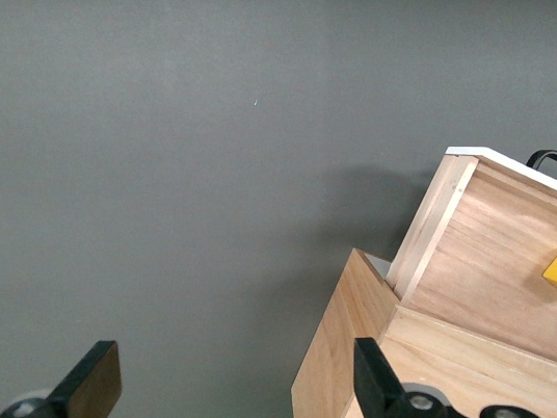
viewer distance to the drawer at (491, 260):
482 millimeters
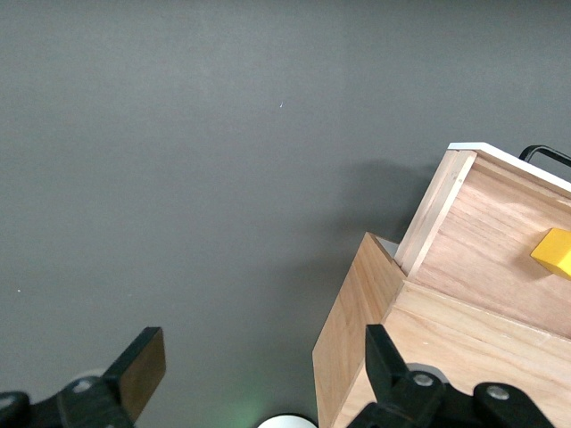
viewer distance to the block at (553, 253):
437 millimeters
